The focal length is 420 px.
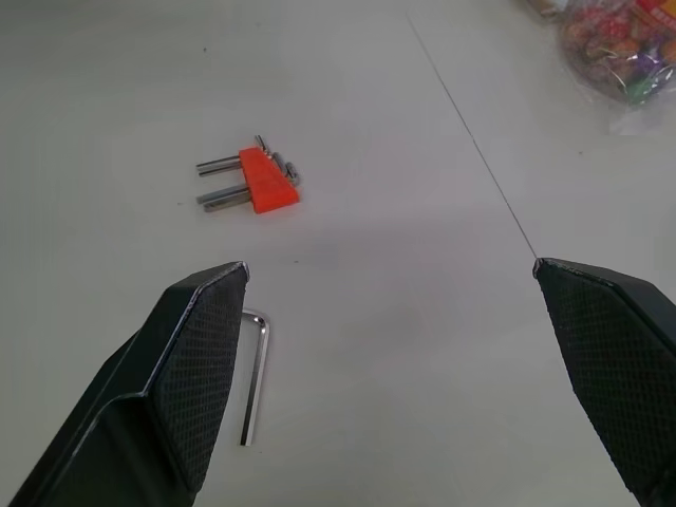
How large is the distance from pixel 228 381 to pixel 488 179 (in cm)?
31.6

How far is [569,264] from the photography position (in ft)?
0.298

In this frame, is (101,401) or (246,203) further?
(246,203)

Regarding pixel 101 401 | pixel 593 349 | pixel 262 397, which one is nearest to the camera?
pixel 101 401

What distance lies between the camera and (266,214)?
10.64 inches

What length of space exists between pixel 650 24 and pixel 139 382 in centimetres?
50.4

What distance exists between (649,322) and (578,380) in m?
0.025

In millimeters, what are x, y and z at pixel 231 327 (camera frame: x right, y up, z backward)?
(-23, -16, -92)

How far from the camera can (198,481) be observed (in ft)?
0.228

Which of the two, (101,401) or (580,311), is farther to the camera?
(580,311)

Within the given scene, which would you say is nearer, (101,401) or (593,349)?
(101,401)

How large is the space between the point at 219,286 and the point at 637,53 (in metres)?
0.484

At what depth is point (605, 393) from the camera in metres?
0.075

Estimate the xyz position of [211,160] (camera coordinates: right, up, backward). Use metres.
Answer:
(-0.083, 0.063, -0.280)

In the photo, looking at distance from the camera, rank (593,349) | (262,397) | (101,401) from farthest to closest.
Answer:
(262,397) → (593,349) → (101,401)

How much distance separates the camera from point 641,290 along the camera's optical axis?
0.071 metres

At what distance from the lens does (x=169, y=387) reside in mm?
61

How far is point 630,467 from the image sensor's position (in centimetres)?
6.9

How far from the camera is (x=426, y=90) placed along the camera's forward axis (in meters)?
0.387

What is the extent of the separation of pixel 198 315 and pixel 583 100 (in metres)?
0.513

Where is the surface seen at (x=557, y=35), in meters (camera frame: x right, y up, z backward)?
(0.249, 0.244, -0.461)

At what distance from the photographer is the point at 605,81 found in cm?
42.4
